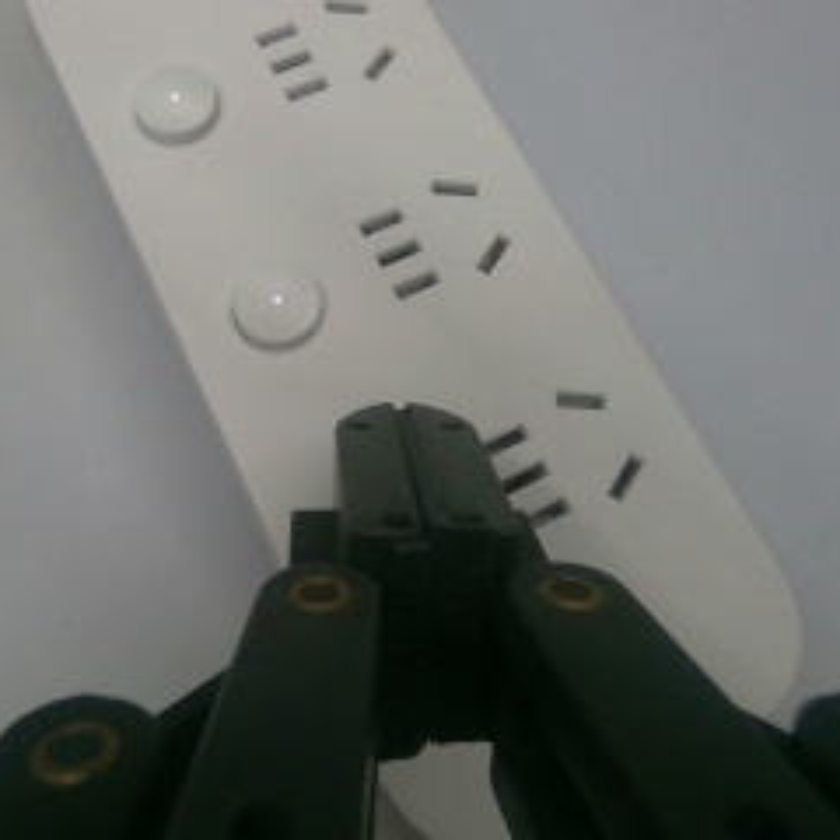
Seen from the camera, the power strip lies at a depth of 12.3 centimetres.
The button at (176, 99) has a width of 1.4 centimetres.
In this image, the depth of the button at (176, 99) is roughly 13.0 centimetres.
